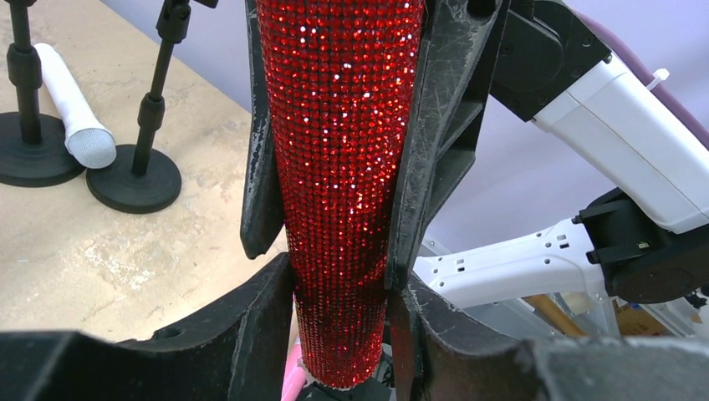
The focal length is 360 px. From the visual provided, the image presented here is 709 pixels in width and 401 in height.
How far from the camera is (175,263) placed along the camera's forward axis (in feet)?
1.470

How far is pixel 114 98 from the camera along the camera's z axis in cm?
54.1

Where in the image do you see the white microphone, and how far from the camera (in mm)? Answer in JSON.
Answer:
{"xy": [73, 113], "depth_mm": 438}

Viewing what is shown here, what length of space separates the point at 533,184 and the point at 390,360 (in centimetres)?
37.8

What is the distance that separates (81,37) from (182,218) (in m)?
0.369

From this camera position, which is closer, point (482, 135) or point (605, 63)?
point (605, 63)

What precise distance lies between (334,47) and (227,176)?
53.9 centimetres

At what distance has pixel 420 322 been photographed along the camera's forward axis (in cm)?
8.1

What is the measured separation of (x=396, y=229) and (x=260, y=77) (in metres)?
0.061

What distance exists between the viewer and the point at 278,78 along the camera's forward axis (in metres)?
0.082

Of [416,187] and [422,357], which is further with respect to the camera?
[416,187]

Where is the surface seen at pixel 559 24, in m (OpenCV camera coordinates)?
(0.106, -0.095, 0.188)

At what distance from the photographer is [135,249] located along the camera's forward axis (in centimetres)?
43.2

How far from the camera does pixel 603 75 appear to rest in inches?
8.35

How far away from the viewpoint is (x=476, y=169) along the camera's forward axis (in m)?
0.639

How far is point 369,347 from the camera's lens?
145 millimetres

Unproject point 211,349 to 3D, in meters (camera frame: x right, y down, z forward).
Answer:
(-0.025, 0.025, 0.061)

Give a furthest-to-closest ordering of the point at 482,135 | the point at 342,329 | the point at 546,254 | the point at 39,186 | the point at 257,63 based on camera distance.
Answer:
the point at 482,135 > the point at 39,186 > the point at 546,254 > the point at 342,329 > the point at 257,63
